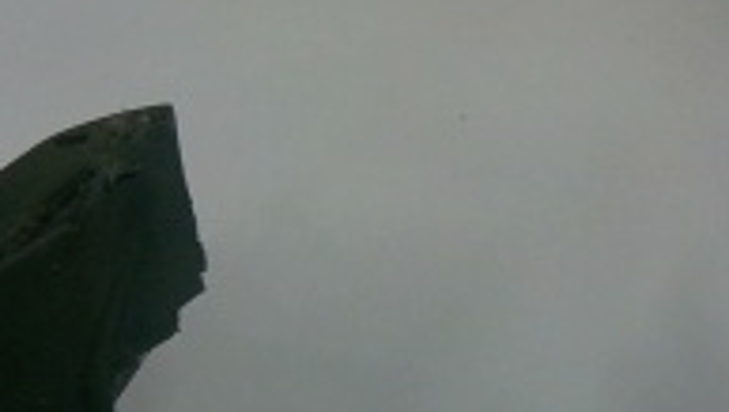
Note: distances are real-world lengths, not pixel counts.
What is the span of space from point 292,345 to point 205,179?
0.142 feet

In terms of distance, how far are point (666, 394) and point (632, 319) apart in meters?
0.017

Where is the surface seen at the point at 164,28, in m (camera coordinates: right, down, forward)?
(-0.048, -0.044, 0.210)

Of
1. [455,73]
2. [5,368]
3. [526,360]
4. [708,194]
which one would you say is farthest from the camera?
[455,73]

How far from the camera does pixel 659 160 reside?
18.9cm

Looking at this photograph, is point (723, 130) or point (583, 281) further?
point (723, 130)

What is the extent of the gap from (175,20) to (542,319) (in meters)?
0.117

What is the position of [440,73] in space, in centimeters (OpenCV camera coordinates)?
(1.9, -3.3, 20.4)

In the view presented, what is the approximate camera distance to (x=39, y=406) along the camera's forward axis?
0.238 ft

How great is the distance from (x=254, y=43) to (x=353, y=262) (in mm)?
68

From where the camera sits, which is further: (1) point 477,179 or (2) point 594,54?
(2) point 594,54

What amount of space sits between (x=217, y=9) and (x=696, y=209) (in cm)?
12.9

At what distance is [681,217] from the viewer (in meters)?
0.179

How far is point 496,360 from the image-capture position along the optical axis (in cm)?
16.0

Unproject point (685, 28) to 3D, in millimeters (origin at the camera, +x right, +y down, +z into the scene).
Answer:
(90, -50, 217)

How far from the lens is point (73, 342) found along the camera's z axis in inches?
3.00

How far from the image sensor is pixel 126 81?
20.0 cm

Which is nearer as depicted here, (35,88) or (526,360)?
(526,360)

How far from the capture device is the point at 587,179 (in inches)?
7.31

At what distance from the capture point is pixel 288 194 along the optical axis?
0.596 ft

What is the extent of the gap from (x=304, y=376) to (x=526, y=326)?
4.3 cm

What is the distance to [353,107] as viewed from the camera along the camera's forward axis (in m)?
0.197

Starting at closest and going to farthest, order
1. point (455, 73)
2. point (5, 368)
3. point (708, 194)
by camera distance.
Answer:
point (5, 368) < point (708, 194) < point (455, 73)
